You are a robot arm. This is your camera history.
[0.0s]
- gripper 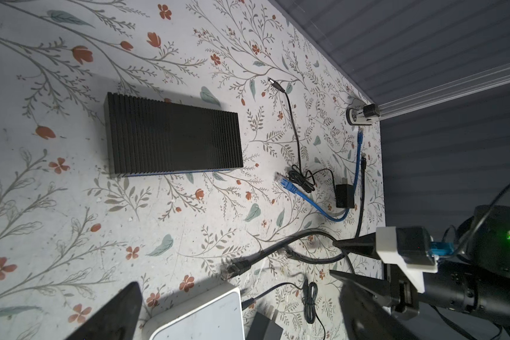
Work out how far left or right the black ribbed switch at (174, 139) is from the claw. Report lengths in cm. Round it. left 6
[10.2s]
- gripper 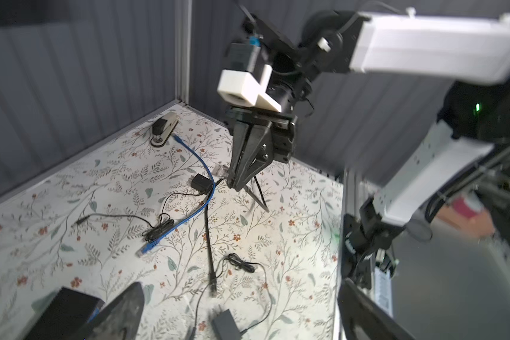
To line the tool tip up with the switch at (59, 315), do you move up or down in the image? down
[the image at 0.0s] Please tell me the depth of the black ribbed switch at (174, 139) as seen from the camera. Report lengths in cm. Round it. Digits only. 20
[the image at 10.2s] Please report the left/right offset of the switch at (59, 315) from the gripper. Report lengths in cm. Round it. left 27
